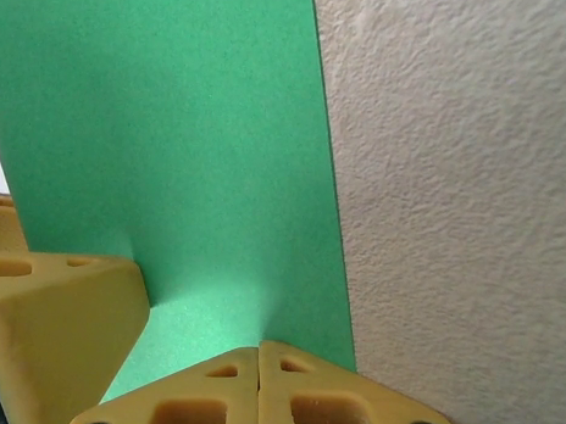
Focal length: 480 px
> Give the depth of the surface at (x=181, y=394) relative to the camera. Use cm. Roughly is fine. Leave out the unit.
7
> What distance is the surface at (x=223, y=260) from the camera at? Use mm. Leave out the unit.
89
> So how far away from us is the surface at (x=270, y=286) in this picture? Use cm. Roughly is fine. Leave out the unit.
8
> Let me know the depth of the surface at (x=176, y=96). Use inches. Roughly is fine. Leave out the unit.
3
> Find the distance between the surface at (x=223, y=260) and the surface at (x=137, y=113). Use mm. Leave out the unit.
31
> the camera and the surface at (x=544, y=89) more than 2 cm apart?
yes
